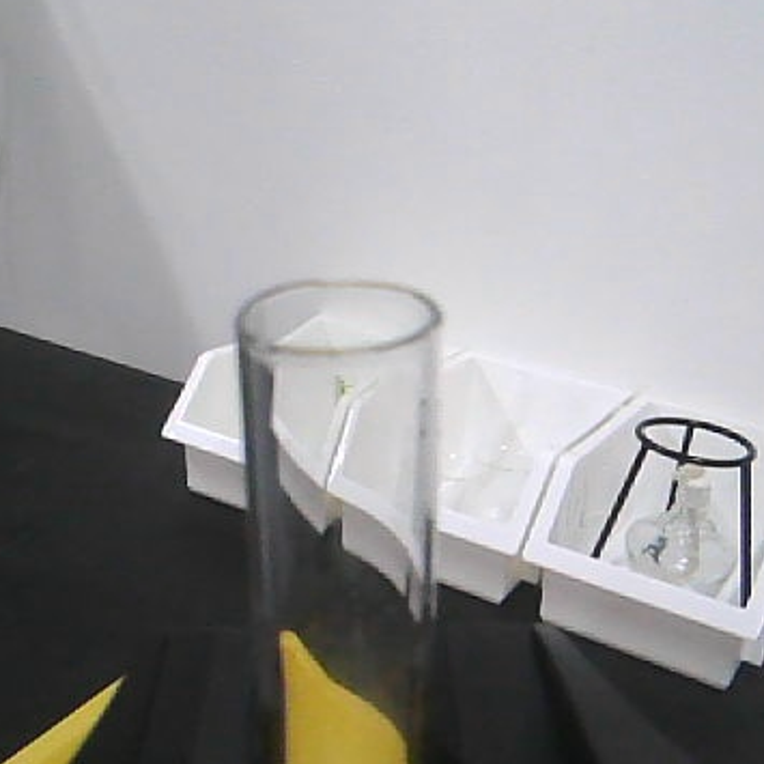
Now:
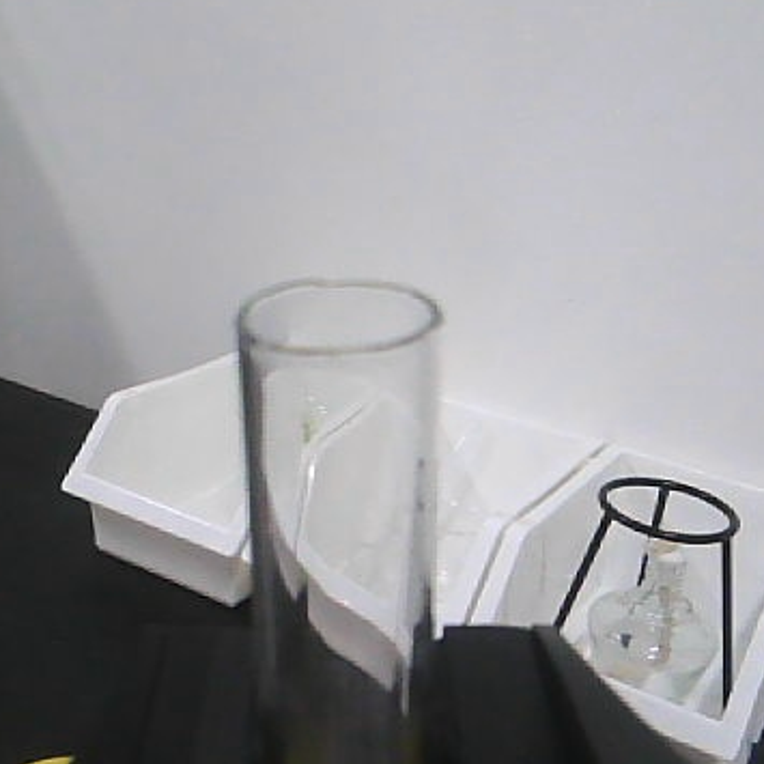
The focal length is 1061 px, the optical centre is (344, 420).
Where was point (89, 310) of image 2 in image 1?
[160, 286]
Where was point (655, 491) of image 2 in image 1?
[682, 429]
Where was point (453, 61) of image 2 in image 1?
[500, 59]
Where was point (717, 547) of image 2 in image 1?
[737, 472]
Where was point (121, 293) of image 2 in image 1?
[191, 270]
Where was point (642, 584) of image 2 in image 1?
[671, 508]
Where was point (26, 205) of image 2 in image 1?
[103, 191]
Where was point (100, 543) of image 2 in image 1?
[191, 485]
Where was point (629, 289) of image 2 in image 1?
[656, 258]
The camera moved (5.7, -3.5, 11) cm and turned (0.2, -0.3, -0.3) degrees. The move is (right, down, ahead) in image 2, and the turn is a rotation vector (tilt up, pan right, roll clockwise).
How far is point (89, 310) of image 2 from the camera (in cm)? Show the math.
Same point in image 1: (160, 286)
Lens distortion: small
Corrected for the turn = (160, 286) rotated by (-0.2, 0.3, 0.3) degrees = (166, 289)
Disparity in x = 166 - 89 = 77 px
Pixels from centre = 166 - 344 = -178 px
Depth = (focal length · move right - pixels from centre · move ahead) / disparity = (1061 · 5.7 - (-178) · 11) / 77 = (6047.7 - (-1958)) / 77 = 8005.7 / 77 = 104.0 cm
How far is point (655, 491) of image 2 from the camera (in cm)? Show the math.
Same point in image 1: (682, 429)
Lens distortion: small
Corrected for the turn = (682, 429) rotated by (-0.2, 0.3, 0.3) degrees = (688, 435)
Disparity in y = 435 - 491 = -56 px
Pixels from centre = 435 - 420 = 15 px
Depth = (focal length · move down - pixels from centre · move ahead) / disparity = (1061 · (-3.5) - 15 · 11) / (-56) = (-3713.5 - 165) / (-56) = -3878.5 / (-56) = 69.3 cm
